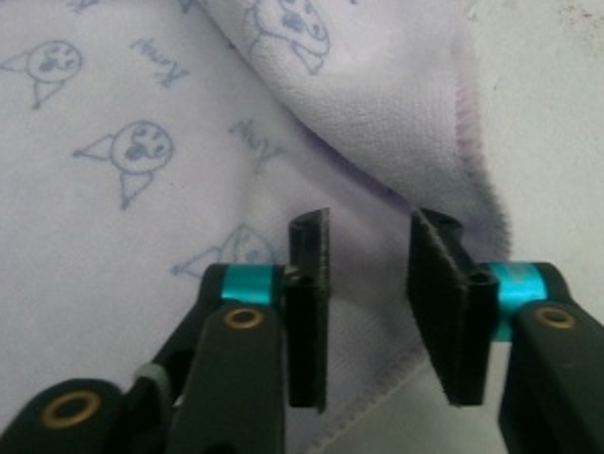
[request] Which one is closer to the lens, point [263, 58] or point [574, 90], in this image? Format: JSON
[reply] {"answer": "point [263, 58]"}
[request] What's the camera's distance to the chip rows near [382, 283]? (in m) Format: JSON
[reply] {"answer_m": null}
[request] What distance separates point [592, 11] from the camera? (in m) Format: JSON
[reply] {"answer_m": 0.148}
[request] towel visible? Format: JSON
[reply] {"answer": true}
